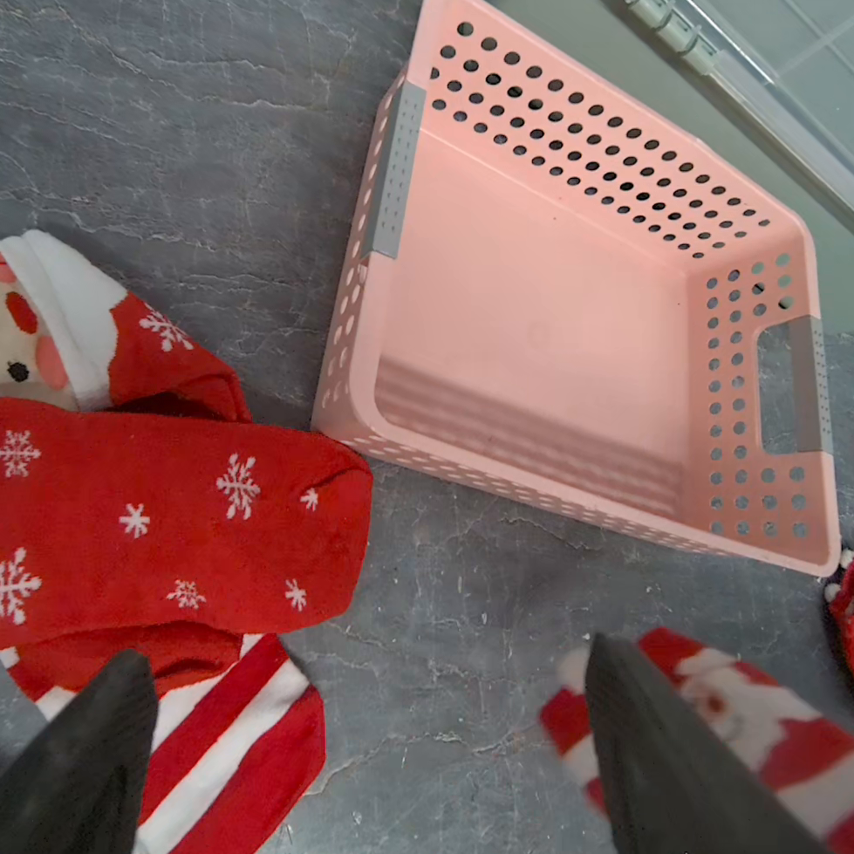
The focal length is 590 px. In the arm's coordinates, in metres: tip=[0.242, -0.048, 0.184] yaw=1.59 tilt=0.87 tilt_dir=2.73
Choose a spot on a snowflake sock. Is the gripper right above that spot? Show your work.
Snowflake sock: at (7, 317)
Going straight down, the gripper lands at: (195, 605)
Offset right in the picture ~ -0.077 m
Offset up in the picture ~ 0.096 m
Picture right, in the arm's axes = (cos(yaw), sin(yaw)) = (cos(1.59), sin(1.59)) = (-0.019, 1.000)
Picture up, in the arm's axes = (-sin(yaw), cos(yaw)) = (-1.000, -0.019)
Move = offset right * picture right + offset up * picture up = -0.077 * (-0.019, 1.000) + 0.096 * (-1.000, -0.019) = (-0.095, -0.079) m
New position = tip + move = (0.242, -0.048) + (-0.095, -0.079) = (0.147, -0.127) m
Distance to move = sqrt((-0.095)**2 + (-0.079)**2) = 0.124 m
Lined up (within 0.02 m)? 0.124 >= 0.02, so no
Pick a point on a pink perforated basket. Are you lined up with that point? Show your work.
Pink perforated basket: at (571, 269)
Going straight down, the gripper lands at: (195, 605)
Offset right in the picture ~ 0.228 m
Offset up in the picture ~ 0.182 m
Picture right, in the arm's axes = (cos(yaw), sin(yaw)) = (cos(1.59), sin(1.59)) = (-0.019, 1.000)
Picture up, in the arm's axes = (-sin(yaw), cos(yaw)) = (-1.000, -0.019)
Move = offset right * picture right + offset up * picture up = 0.228 * (-0.019, 1.000) + 0.182 * (-1.000, -0.019) = (-0.186, 0.225) m
New position = tip + move = (0.242, -0.048) + (-0.186, 0.225) = (0.056, 0.177) m
Distance to move = sqrt((-0.186)**2 + 0.225**2) = 0.292 m
Lined up (within 0.02 m)? 0.292 >= 0.02, so no
